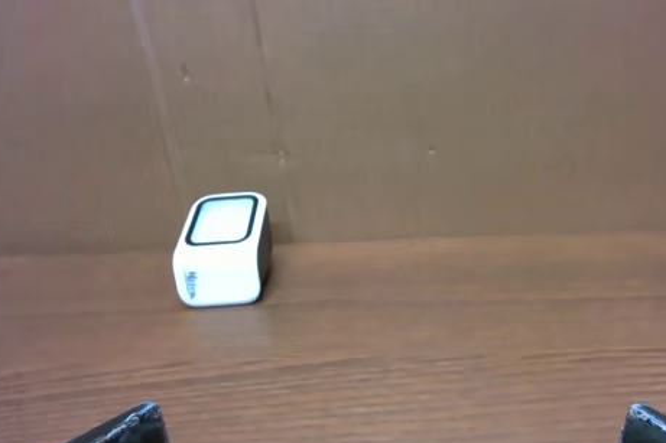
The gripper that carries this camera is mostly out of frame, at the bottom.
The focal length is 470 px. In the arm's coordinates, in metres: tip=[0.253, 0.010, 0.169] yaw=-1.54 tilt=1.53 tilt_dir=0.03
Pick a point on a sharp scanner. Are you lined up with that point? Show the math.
Sharp scanner: pixel (223, 248)
Going straight down, the gripper lands: below the image
Gap right in the image: about -0.186 m
Gap up in the image: about 0.373 m
Image right, in the arm's axes = (cos(yaw), sin(yaw)) = (cos(-1.54), sin(-1.54)) = (0.031, -1.000)
Image up, in the arm's axes = (-sin(yaw), cos(yaw)) = (1.000, 0.031)
Move = gap right * image right + gap up * image up = -0.186 * (0.031, -1.000) + 0.373 * (1.000, 0.031) = (0.367, 0.198) m
Goal = tip + move = (0.253, 0.010) + (0.367, 0.198) = (0.620, 0.208) m
Length of the move = sqrt(0.367^2 + 0.198^2) = 0.417 m
Lined up (within 0.02 m)? 0.417 >= 0.02, so no
